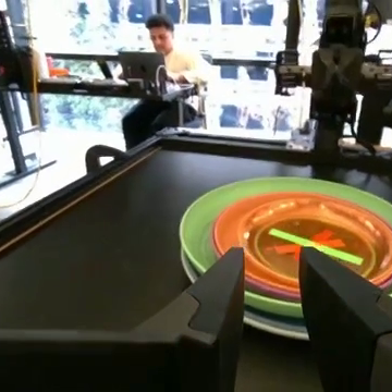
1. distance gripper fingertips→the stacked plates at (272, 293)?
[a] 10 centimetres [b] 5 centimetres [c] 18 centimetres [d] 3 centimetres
c
